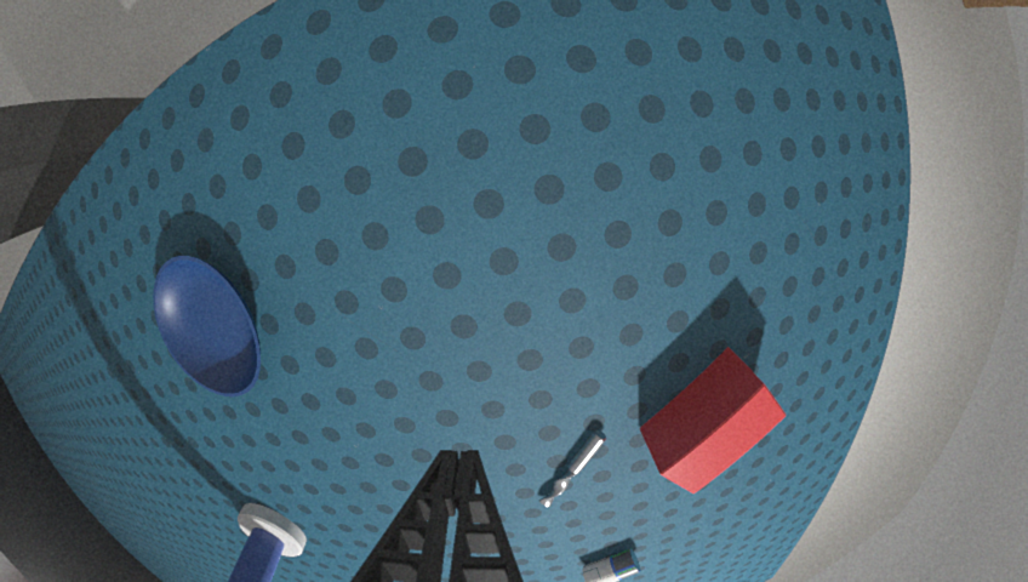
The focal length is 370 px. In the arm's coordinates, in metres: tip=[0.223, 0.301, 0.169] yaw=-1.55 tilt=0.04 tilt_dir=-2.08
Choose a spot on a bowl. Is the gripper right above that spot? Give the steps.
Bowl: pixel (206, 326)
Spot straight below the gripper: (480, 280)
Offset right in the image ≈ -0.219 m
Offset up in the image ≈ -0.021 m
Image right, in the arm's axes = (cos(yaw), sin(yaw)) = (cos(-1.55), sin(-1.55)) = (0.021, -1.000)
Image up, in the arm's axes = (-sin(yaw), cos(yaw)) = (1.000, 0.021)
Move = offset right * image right + offset up * image up = -0.219 * (0.021, -1.000) + (-0.021) * (1.000, 0.021) = (-0.026, 0.219) m
Target = tip + move = (0.223, 0.301) + (-0.026, 0.219) = (0.197, 0.520) m
Distance to move = sqrt((-0.026)^2 + 0.219^2) = 0.221 m
Lined up (within 0.02 m)? 0.221 >= 0.02, so no
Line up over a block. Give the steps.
Block: pixel (710, 423)
Spot straight below the gripper: (480, 280)
Offset right in the image ≈ 0.147 m
Offset up in the image ≈ -0.093 m
Image right, in the arm's axes = (cos(yaw), sin(yaw)) = (cos(-1.55), sin(-1.55)) = (0.021, -1.000)
Image up, in the arm's axes = (-sin(yaw), cos(yaw)) = (1.000, 0.021)
Move = offset right * image right + offset up * image up = 0.147 * (0.021, -1.000) + (-0.093) * (1.000, 0.021) = (-0.090, -0.149) m
Target = tip + move = (0.223, 0.301) + (-0.090, -0.149) = (0.133, 0.152) m
Distance to move = sqrt((-0.090)^2 + (-0.149)^2) = 0.174 m
Lined up before moving (within 0.02 m)? 0.174 >= 0.02, so no
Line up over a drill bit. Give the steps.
Drill bit: pixel (576, 466)
Spot straight below the gripper: (480, 280)
Offset right in the image ≈ 0.062 m
Offset up in the image ≈ -0.153 m
Image right, in the arm's axes = (cos(yaw), sin(yaw)) = (cos(-1.55), sin(-1.55)) = (0.021, -1.000)
Image up, in the arm's axes = (-sin(yaw), cos(yaw)) = (1.000, 0.021)
Move = offset right * image right + offset up * image up = 0.062 * (0.021, -1.000) + (-0.153) * (1.000, 0.021) = (-0.152, -0.065) m
Target = tip + move = (0.223, 0.301) + (-0.152, -0.065) = (0.071, 0.236) m
Distance to move = sqrt((-0.152)^2 + (-0.065)^2) = 0.165 m
Lined up before moving (within 0.02 m)? 0.165 >= 0.02, so no
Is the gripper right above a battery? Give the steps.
Battery: pixel (612, 568)
Spot straight below the gripper: (480, 280)
Offset right in the image ≈ 0.117 m
Offset up in the image ≈ -0.342 m
Image right, in the arm's axes = (cos(yaw), sin(yaw)) = (cos(-1.55), sin(-1.55)) = (0.021, -1.000)
Image up, in the arm's axes = (-sin(yaw), cos(yaw)) = (1.000, 0.021)
Move = offset right * image right + offset up * image up = 0.117 * (0.021, -1.000) + (-0.342) * (1.000, 0.021) = (-0.340, -0.124) m
Target = tip + move = (0.223, 0.301) + (-0.340, -0.124) = (-0.117, 0.177) m
Distance to move = sqrt((-0.340)^2 + (-0.124)^2) = 0.362 m
Lined up (within 0.02 m)? 0.362 >= 0.02, so no
